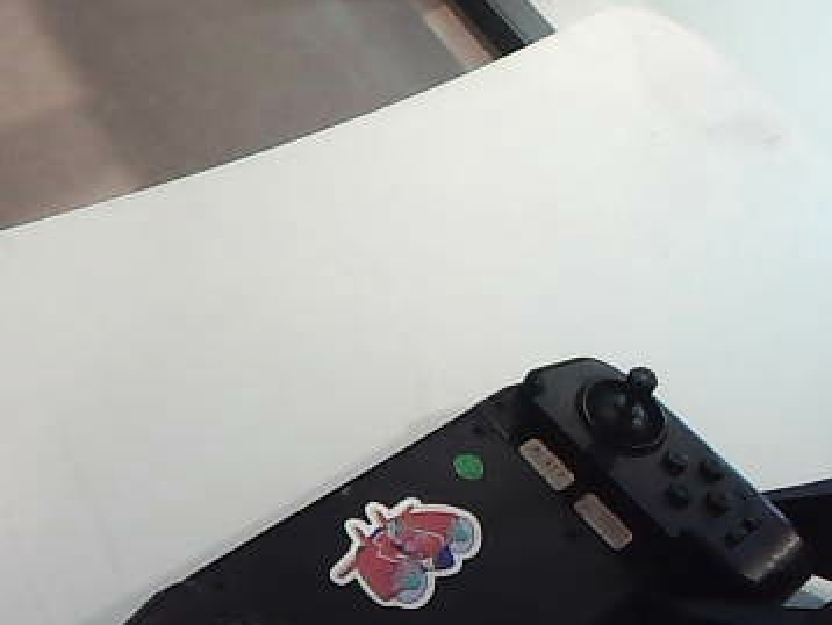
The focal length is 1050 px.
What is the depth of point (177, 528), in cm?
33.3
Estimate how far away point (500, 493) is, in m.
0.34
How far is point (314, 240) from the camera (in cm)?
42.7
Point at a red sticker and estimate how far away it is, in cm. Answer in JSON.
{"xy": [410, 547], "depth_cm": 32.2}
